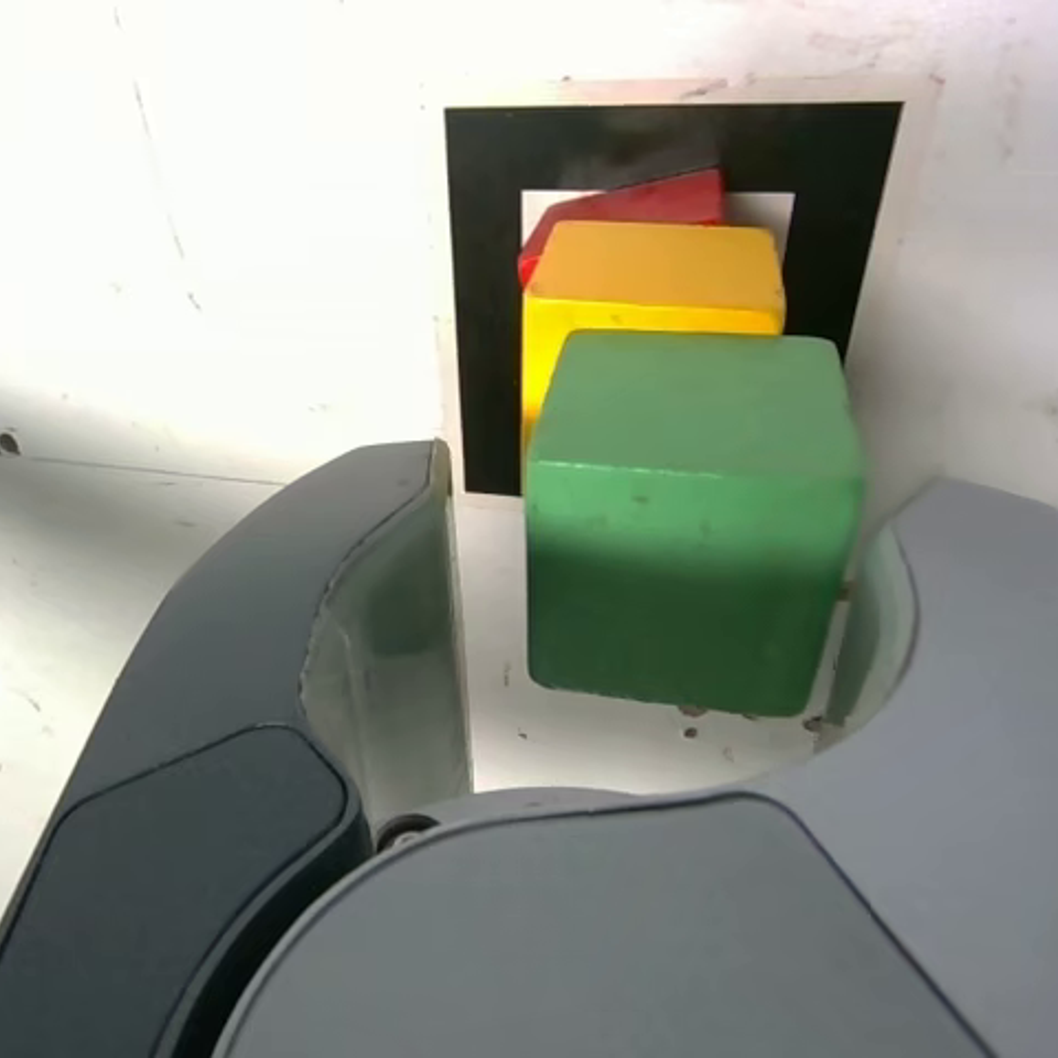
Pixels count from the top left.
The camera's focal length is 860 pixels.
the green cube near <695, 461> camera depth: 10.1 centimeters
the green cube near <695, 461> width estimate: 3.8 centimeters
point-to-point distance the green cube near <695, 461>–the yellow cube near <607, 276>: 5.2 centimeters
